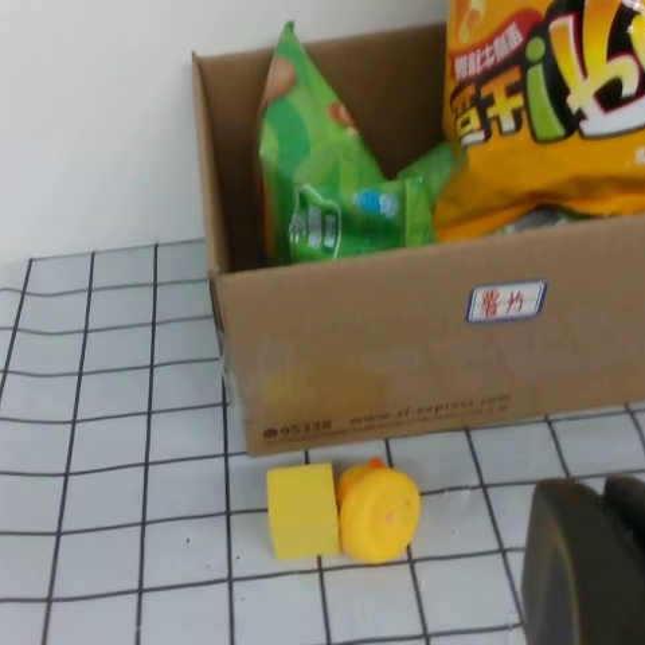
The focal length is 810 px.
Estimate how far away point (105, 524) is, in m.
0.467
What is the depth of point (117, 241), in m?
0.634
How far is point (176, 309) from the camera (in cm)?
58.8
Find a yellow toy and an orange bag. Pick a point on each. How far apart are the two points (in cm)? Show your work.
Yellow toy: pixel (300, 491), depth ≈ 42.9 cm
Orange bag: pixel (578, 97), depth ≈ 39.0 cm
Offset across the image ≈ 23.6 cm
Depth offset = 42.9 - 39.0 = 3.9 cm
Total distance = √(offset across the image² + depth offset²) = √(23.6² + 3.9²) = 23.9 cm
